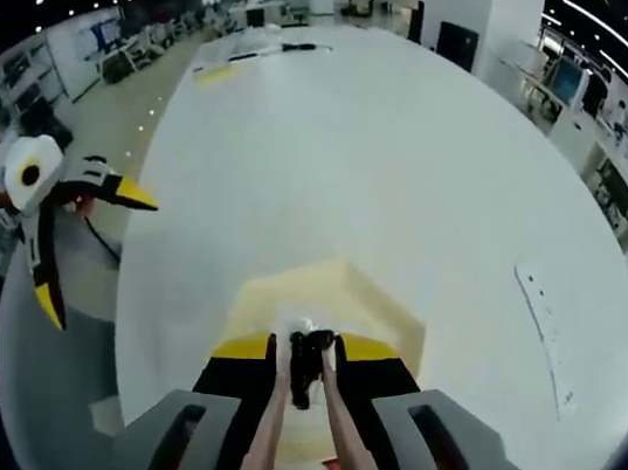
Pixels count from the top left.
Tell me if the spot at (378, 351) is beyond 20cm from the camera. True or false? false
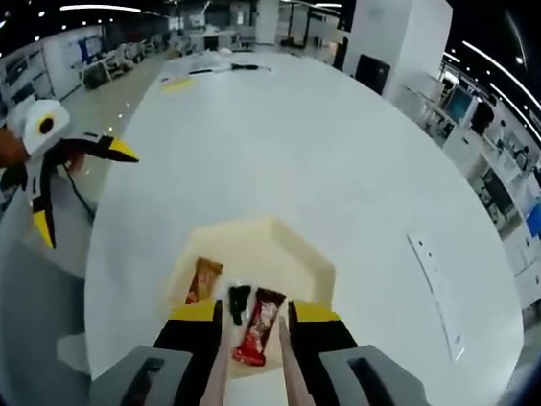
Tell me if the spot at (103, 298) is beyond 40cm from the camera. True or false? false
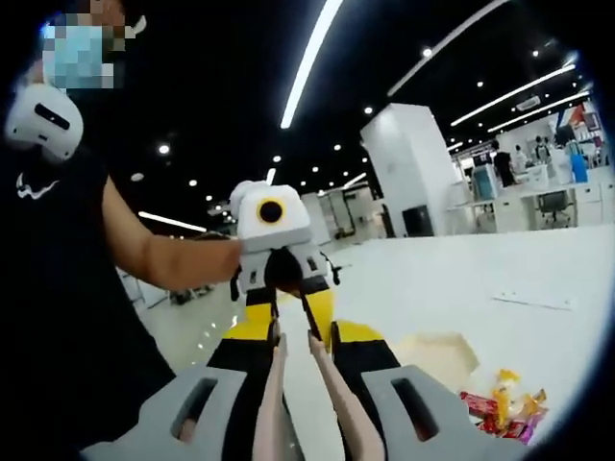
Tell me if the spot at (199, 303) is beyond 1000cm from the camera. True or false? false
